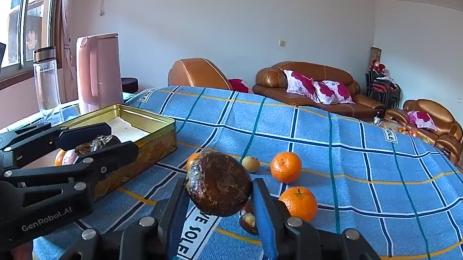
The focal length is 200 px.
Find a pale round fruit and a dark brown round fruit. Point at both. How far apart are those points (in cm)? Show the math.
Pale round fruit: at (251, 164), depth ≈ 29.0 cm
Dark brown round fruit: at (219, 187), depth ≈ 10.3 cm
Offset in the image plane ≈ 5.2 cm
Depth offset = 29.0 − 10.3 = 18.7 cm
Straight-line distance = √(offset in the image plane² + depth offset²) = √(5.2² + 18.7²) = 19.4 cm
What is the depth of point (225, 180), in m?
0.11
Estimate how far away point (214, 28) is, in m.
2.36
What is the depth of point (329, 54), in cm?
290.3
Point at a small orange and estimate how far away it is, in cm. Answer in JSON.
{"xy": [300, 200], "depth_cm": 19.2}
